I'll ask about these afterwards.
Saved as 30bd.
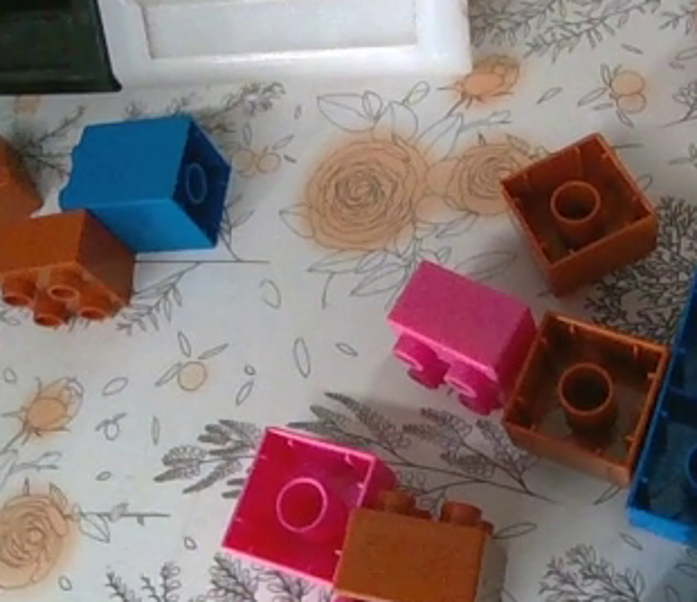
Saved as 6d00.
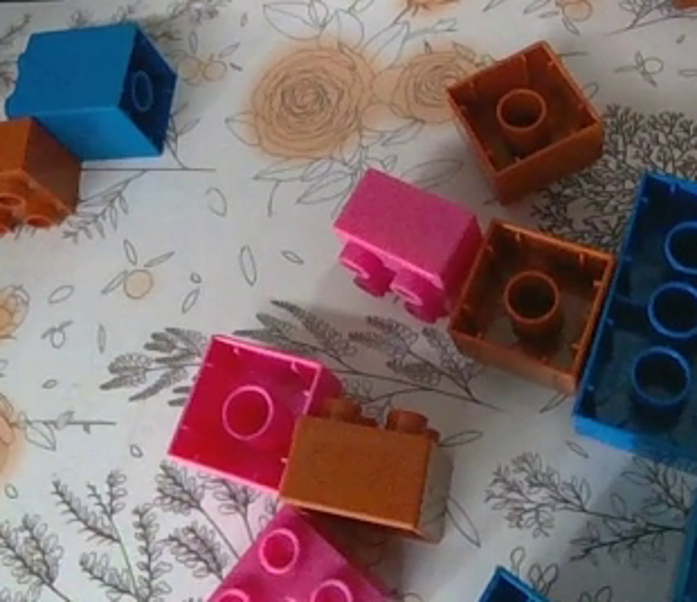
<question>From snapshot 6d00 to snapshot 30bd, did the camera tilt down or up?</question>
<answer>up</answer>
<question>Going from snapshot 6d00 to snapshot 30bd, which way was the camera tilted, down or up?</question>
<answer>up</answer>
